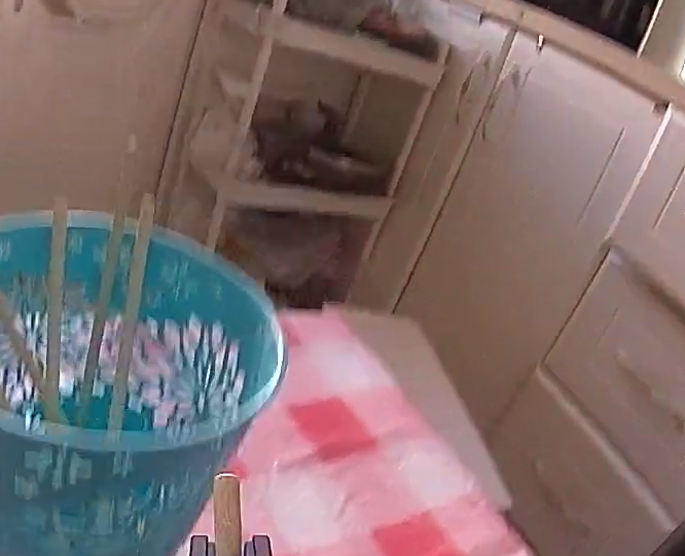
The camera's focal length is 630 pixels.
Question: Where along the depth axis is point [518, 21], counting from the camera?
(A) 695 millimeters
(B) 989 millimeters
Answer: (B) 989 millimeters

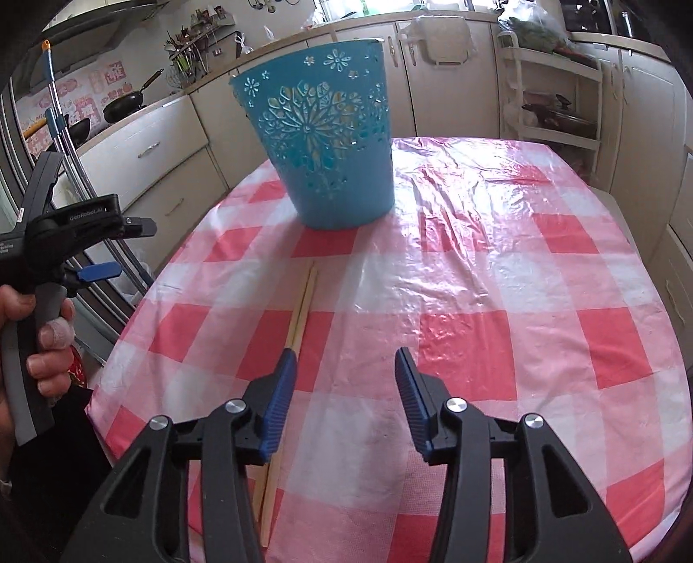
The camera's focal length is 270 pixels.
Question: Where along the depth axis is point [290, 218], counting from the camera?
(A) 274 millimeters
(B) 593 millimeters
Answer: (A) 274 millimeters

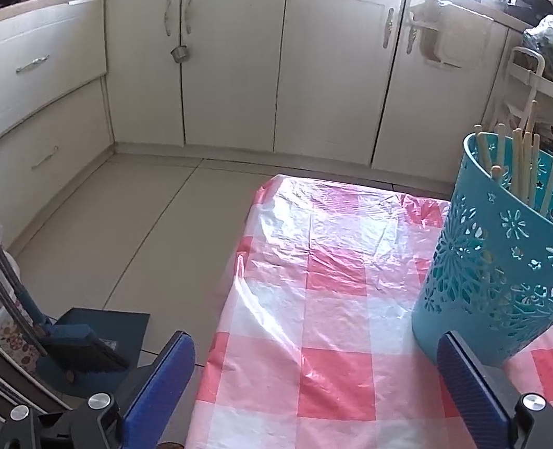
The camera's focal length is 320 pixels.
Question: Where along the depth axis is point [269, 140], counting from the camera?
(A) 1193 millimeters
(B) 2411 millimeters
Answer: (A) 1193 millimeters

